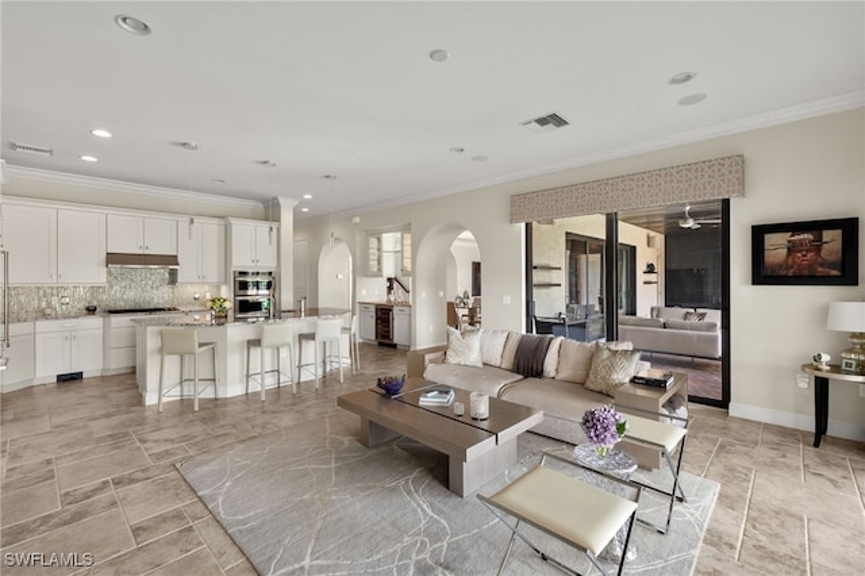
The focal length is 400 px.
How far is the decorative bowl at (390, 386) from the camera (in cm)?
339.6
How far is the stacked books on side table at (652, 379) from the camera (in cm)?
337.1
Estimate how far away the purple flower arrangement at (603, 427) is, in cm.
211.1
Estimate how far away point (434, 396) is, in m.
3.209
